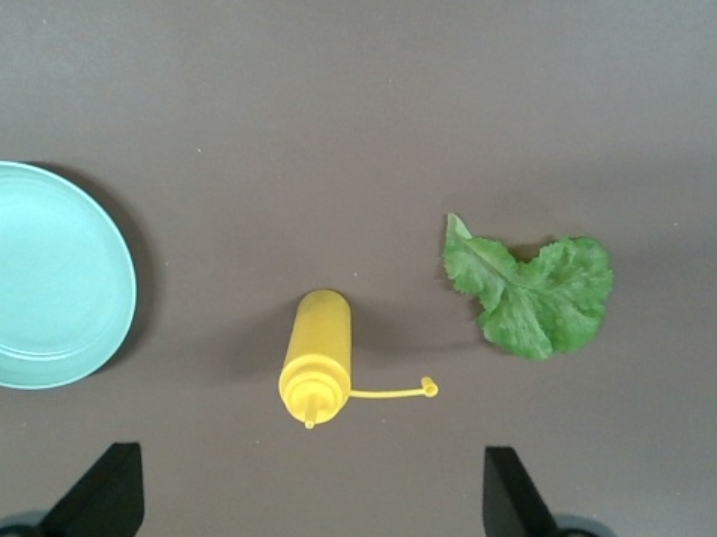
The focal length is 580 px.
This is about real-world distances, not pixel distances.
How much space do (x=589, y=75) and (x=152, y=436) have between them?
0.502 m

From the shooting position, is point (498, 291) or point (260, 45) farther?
point (498, 291)

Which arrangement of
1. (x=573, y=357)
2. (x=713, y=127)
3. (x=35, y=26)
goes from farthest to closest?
(x=573, y=357) > (x=713, y=127) > (x=35, y=26)

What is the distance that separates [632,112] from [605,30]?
2.73 inches

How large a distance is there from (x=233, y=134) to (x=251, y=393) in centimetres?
23.5

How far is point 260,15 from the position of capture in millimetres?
442

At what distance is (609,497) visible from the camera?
585mm

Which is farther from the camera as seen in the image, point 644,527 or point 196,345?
point 644,527

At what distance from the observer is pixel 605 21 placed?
1.474ft

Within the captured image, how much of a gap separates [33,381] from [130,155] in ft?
0.713

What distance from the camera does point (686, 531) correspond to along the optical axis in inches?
23.67

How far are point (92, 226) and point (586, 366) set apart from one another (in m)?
0.454

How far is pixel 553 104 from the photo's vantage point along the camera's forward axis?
46.8cm

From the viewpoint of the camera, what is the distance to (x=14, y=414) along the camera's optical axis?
54.3cm

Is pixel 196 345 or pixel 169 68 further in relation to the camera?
pixel 196 345

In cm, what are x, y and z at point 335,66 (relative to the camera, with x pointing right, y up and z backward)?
(-1.8, 16.0, -45.5)

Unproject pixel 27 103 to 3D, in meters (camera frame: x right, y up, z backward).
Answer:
(-0.265, 0.133, -0.458)

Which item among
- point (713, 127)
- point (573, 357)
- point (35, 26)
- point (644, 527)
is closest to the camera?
point (35, 26)

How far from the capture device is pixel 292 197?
48.6 centimetres

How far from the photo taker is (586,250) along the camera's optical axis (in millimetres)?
497

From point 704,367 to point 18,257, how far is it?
24.52 inches

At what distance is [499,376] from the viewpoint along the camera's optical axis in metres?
0.542

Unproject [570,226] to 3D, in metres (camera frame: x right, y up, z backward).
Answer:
(0.183, 0.037, -0.500)
